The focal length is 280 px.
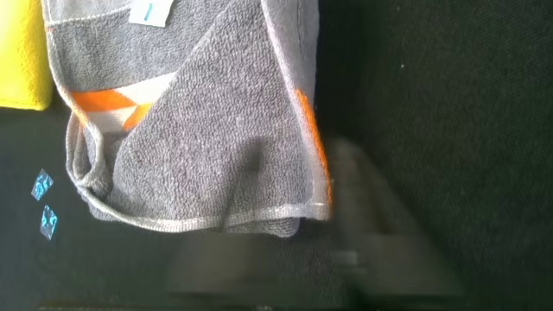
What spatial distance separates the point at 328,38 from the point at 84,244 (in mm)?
262

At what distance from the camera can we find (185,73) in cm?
13.6

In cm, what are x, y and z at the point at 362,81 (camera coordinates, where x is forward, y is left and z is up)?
(17.3, -5.4, 4.7)

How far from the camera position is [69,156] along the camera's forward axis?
0.180 m

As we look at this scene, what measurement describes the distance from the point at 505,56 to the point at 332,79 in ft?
0.302

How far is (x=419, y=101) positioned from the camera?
16.2cm

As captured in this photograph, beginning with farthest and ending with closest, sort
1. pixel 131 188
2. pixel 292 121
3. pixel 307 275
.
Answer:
pixel 307 275 → pixel 131 188 → pixel 292 121

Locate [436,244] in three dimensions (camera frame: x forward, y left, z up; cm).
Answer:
(15.4, -9.0, -4.7)

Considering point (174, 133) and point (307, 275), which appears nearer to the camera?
point (174, 133)

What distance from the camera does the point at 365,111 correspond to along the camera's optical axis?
17.1cm

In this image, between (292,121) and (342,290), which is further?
(342,290)

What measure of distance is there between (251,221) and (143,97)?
120 mm

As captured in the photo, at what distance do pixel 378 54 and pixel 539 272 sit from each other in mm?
142

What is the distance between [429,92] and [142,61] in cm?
17.9

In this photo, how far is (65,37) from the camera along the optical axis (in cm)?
19.0

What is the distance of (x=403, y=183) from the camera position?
6.38 inches

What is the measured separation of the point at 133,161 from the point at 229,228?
0.061 m

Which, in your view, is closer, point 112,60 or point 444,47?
point 444,47

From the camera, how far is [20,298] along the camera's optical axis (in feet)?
0.878

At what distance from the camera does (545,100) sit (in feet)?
0.465

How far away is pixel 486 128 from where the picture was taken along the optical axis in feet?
0.491

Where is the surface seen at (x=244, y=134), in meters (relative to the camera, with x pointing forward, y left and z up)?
(0.134, 0.014, 0.012)

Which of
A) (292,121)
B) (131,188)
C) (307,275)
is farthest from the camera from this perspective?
(307,275)
